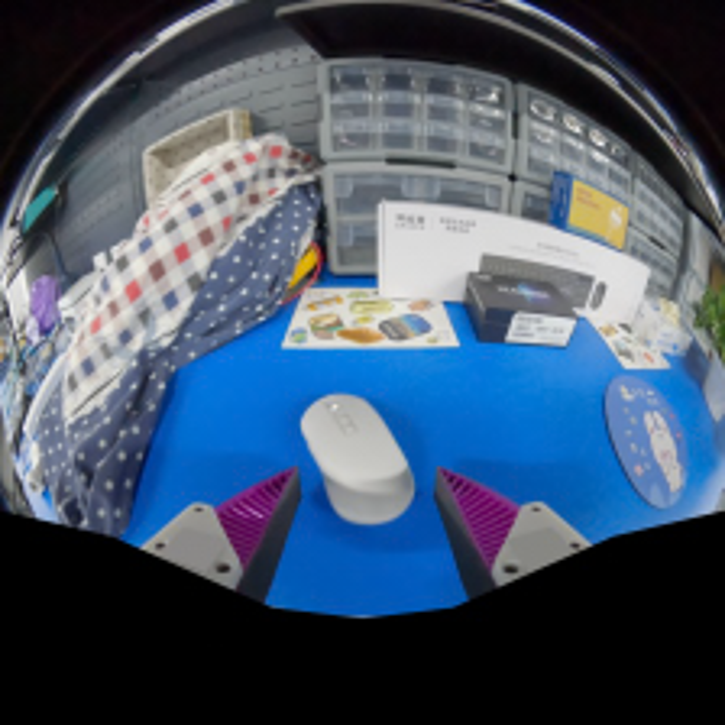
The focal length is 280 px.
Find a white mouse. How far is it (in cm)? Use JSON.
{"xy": [367, 480], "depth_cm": 17.8}
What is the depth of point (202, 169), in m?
0.290
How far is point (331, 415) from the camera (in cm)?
21.8
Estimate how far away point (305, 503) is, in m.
0.190
